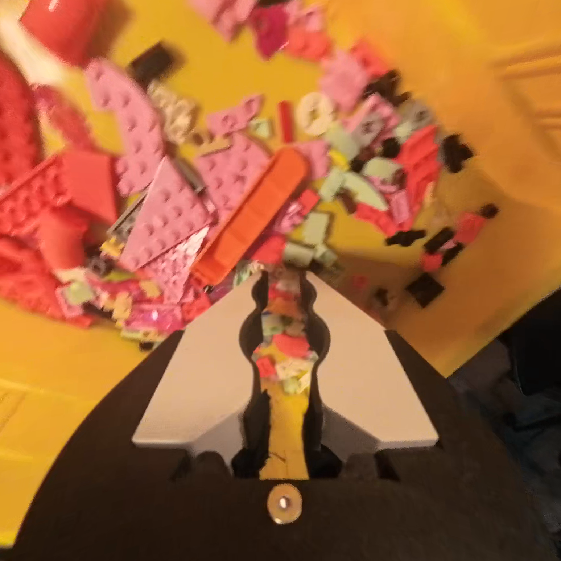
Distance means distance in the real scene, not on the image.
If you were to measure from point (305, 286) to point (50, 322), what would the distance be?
137 millimetres

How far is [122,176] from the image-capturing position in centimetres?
13.3

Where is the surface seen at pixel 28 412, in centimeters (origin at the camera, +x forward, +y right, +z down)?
(12.2, -10.6, 5.7)

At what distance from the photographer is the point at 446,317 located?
16.6 cm

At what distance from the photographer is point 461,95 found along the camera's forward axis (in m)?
0.112

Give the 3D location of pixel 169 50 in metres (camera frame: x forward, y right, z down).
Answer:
(0.115, -0.040, -0.082)

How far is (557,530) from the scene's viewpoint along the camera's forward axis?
1.785m

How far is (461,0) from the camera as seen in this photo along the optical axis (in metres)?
0.080

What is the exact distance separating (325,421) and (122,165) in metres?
0.128

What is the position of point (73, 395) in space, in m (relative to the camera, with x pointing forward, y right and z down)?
(0.137, -0.098, 0.055)

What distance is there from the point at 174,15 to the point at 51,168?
7.6cm

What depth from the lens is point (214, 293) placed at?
0.535 ft

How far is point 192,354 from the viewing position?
0.279 feet

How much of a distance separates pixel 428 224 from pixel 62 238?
18.0cm

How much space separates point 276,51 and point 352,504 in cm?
14.9

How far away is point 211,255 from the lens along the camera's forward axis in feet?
0.473

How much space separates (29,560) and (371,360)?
0.260 feet

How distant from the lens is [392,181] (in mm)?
144
